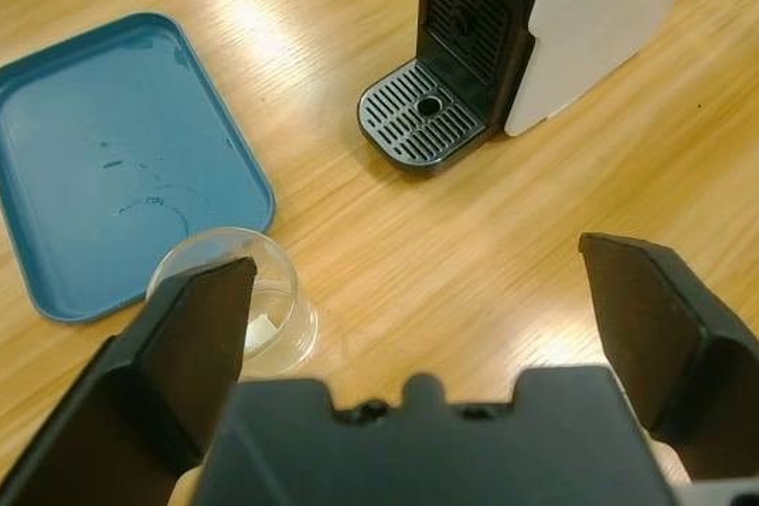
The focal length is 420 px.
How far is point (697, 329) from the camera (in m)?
0.074
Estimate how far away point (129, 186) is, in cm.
31.2
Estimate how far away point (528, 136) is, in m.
0.348
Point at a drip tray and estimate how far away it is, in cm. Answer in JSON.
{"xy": [412, 116], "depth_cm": 31.6}
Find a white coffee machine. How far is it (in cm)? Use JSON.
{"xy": [533, 7], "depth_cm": 22.3}
